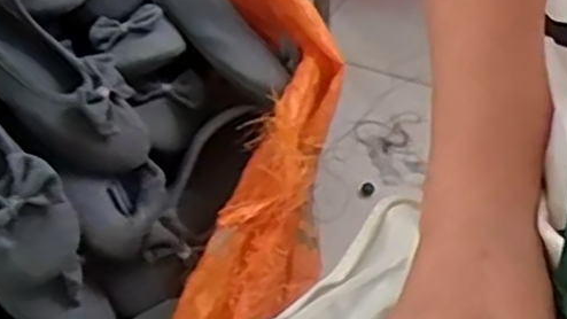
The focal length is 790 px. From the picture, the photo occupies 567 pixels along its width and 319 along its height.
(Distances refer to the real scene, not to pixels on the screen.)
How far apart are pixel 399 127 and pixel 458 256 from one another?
85.0 centimetres

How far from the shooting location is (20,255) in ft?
1.942

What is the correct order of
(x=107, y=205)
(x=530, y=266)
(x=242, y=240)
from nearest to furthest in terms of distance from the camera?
(x=530, y=266) < (x=242, y=240) < (x=107, y=205)

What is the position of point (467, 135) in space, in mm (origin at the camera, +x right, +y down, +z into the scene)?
(72, -9, 313)

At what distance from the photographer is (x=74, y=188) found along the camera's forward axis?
0.651 metres

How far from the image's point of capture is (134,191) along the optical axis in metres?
0.700

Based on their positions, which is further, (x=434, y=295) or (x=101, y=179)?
(x=101, y=179)

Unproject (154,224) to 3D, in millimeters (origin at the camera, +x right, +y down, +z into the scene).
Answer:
(-109, 54, 668)

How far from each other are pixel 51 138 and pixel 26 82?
49 millimetres

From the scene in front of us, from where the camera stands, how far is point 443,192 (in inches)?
11.89

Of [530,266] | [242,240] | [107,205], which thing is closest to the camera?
[530,266]

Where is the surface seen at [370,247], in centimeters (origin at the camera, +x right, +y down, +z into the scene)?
(4.4, 4.4, 41.2)

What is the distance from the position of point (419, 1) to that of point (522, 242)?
1201mm

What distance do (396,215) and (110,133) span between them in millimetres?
327

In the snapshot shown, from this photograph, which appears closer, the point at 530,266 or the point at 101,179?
the point at 530,266

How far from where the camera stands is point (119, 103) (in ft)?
2.293

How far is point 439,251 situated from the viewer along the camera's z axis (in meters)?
0.289

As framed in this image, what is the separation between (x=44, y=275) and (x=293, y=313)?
275 millimetres

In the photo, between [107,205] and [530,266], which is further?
[107,205]

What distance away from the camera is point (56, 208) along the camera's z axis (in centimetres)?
60.9

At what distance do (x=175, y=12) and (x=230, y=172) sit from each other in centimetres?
18.2

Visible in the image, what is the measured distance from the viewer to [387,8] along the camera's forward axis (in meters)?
1.398

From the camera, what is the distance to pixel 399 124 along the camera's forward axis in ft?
3.708
